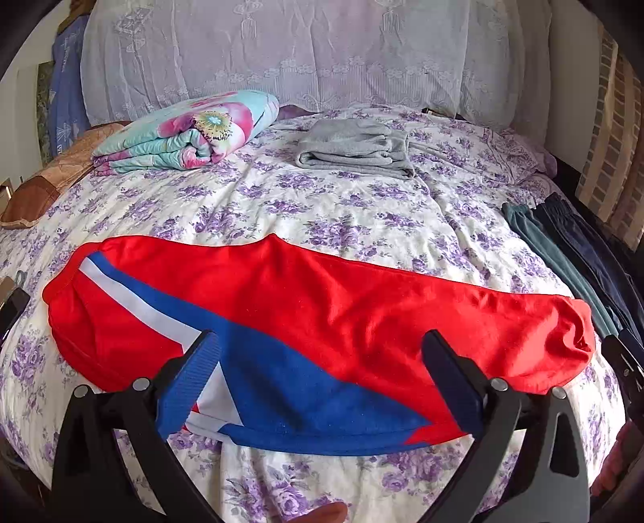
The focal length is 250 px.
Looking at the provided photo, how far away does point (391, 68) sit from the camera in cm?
55.7

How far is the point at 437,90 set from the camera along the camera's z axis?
0.56 meters

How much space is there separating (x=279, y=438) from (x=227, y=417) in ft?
0.12

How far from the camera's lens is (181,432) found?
120 millimetres

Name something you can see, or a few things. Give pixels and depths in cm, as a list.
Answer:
- bed (342, 217): 32.9 cm
- blue panel (281, 386): 15.2 cm
- red pants (322, 314): 20.4 cm

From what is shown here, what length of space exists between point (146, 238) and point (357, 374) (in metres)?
0.25

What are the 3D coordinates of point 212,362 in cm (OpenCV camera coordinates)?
(-4.7, 4.3, 9.5)

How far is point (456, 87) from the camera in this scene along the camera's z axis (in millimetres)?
538

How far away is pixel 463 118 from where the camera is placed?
617 mm

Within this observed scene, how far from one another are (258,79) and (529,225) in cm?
86.5

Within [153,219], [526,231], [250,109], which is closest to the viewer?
[153,219]

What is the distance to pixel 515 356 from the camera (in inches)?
6.33

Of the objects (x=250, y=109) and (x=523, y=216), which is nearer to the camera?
(x=523, y=216)

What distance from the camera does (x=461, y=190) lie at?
0.46 metres

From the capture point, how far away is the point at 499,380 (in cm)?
6.3

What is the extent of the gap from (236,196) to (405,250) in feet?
0.83

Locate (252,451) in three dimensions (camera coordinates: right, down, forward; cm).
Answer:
(-4.2, 11.7, 11.7)

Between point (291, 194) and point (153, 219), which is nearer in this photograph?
point (153, 219)
